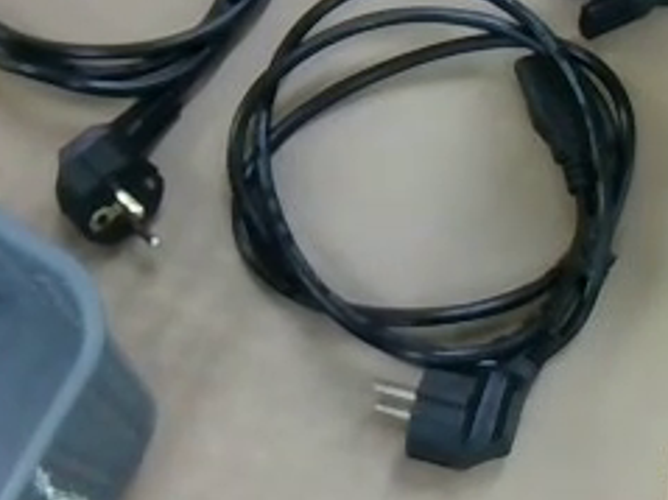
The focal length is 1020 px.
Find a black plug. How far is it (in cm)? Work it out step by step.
Position in the image: (462, 412)
Edges: (454, 369), (466, 466)
Apparent size = √((466 - 454)² + (466 - 369)²) = 98 px
Real size ≈ 3.4 cm
Depth = focal length · real size / apparent size = 1020 · 3.4 / 98 = 35.4 cm
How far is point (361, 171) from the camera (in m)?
0.40
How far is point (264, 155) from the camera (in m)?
0.38
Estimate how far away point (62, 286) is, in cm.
25.9
